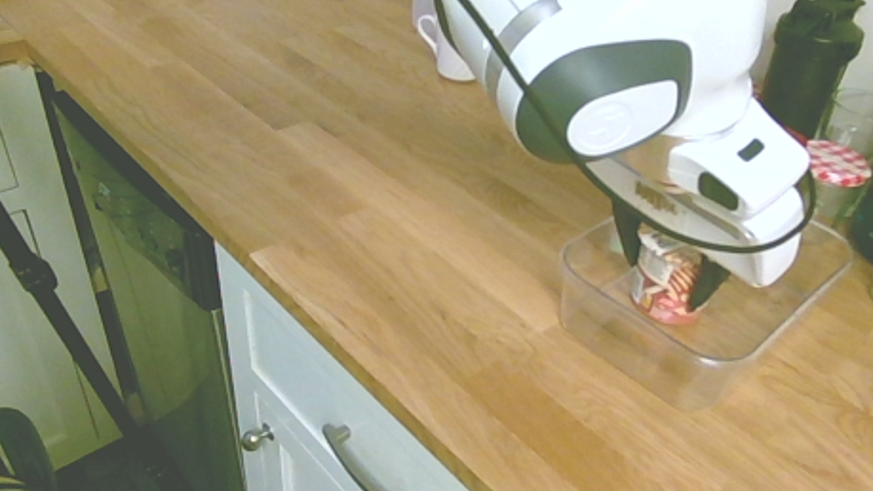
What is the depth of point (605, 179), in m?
0.627
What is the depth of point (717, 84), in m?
0.455
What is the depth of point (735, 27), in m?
0.426
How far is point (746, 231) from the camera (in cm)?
51.3
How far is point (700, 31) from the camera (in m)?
0.423
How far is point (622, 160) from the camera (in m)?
0.595
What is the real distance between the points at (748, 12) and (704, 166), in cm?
10.4
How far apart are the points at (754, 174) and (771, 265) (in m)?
0.072
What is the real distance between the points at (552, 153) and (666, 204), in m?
0.172
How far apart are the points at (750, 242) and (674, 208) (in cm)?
7.1
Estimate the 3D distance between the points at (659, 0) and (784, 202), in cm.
17.8
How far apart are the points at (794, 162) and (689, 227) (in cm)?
9.9
